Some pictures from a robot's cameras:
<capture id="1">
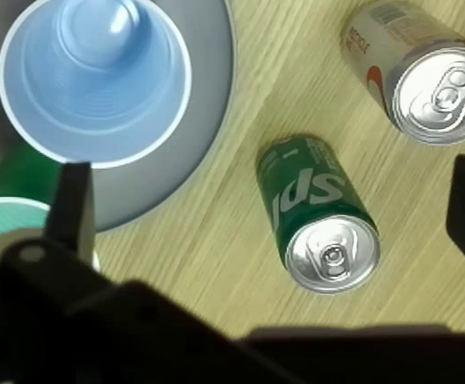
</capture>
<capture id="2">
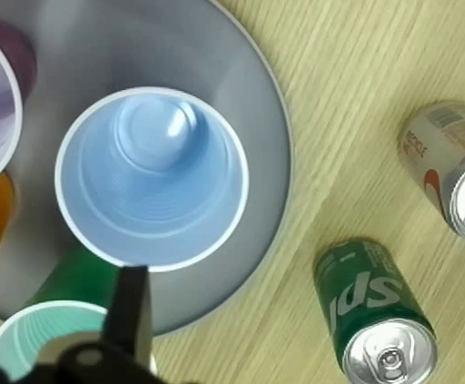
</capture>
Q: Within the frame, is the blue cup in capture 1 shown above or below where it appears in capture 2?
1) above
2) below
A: 1
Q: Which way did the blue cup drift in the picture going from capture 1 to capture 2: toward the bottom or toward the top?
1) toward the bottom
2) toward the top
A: 1
